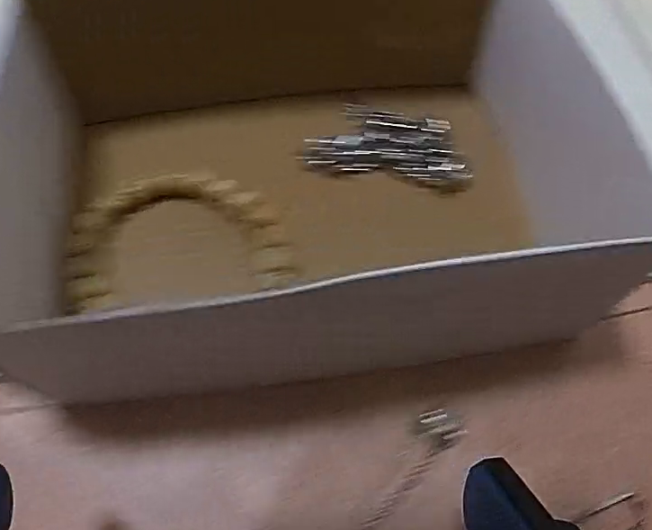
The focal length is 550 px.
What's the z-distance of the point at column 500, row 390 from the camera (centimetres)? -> 16.9 cm
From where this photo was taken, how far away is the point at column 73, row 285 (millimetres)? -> 170 mm
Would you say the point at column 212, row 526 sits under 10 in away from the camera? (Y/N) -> Y
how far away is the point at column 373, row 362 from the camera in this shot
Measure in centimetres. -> 15.7 cm
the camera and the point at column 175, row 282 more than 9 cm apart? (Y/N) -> Y
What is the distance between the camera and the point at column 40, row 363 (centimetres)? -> 11.5 cm
